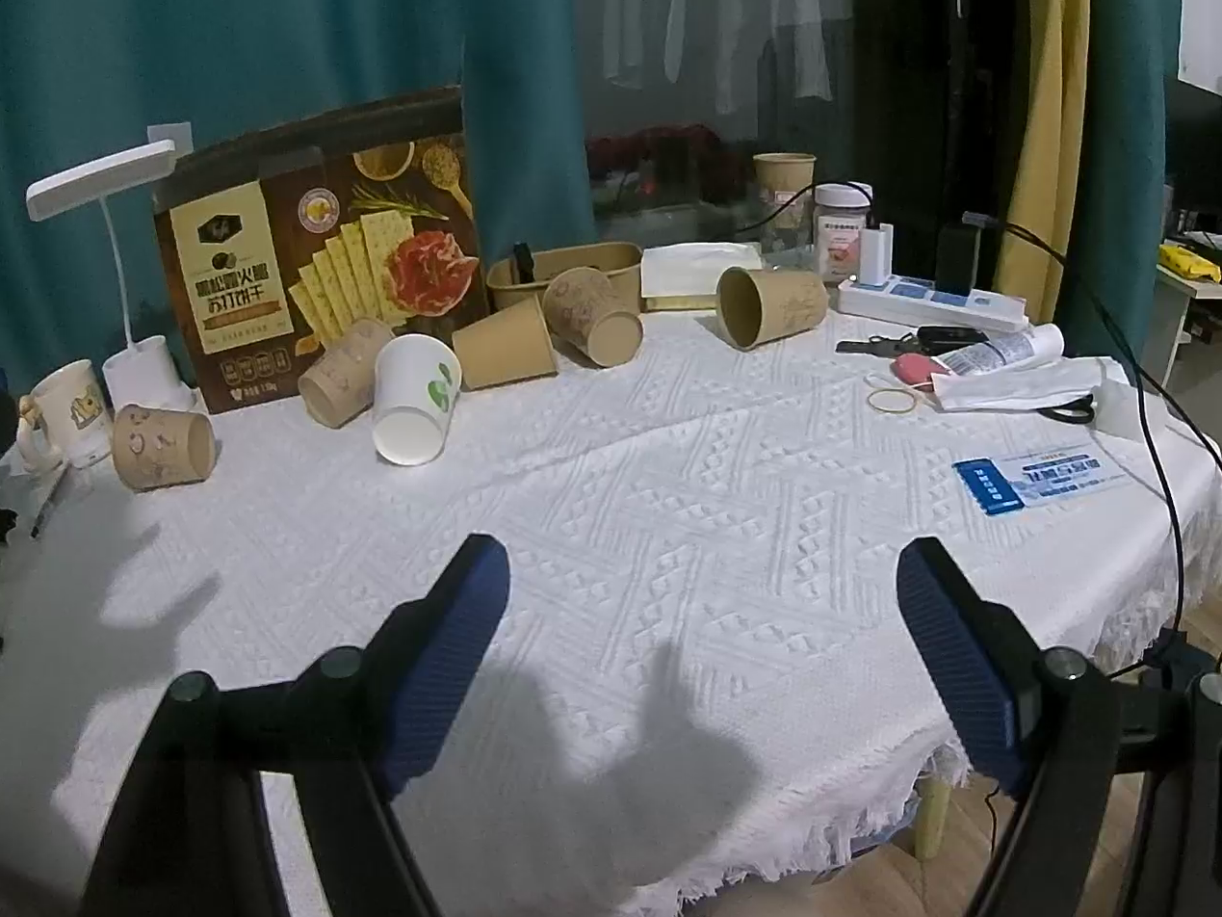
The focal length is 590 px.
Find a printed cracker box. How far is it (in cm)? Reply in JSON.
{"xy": [292, 233], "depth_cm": 43.9}
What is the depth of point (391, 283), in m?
0.500
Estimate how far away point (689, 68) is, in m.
0.955
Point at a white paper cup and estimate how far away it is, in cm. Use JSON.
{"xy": [414, 368], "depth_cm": 40.2}
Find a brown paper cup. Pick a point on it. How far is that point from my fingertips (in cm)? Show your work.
Where the fingertips would meet: at (704, 545), depth ≈ 12.9 cm
Brown paper cup: at (763, 307), depth ≈ 49.8 cm
Ahead = object depth − fingertip depth = 49.8 − 12.9 = 36.9 cm
Right of the fingertips ≈ 5.3 cm
Down from the fingertips ≈ -10.0 cm
Total distance = √(ahead² + right² + down²) = √(36.9² + 5.3² + (-10.0)²) = 38.6 cm
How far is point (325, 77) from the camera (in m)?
0.486
